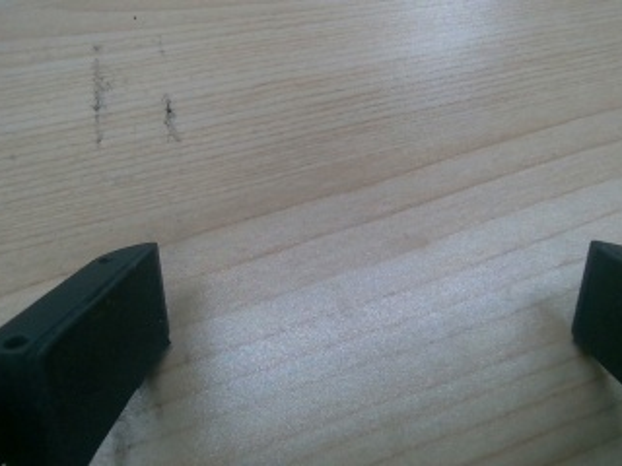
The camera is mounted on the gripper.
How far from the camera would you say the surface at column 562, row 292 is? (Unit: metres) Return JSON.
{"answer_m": 0.100}
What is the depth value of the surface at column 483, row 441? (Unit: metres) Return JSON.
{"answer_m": 0.087}
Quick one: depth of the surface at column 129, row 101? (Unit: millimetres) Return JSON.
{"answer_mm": 131}
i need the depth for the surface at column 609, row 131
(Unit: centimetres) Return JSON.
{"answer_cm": 12.0}
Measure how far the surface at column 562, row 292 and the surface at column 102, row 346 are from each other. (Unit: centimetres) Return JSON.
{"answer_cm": 10.0}
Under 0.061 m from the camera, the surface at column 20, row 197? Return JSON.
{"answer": false}
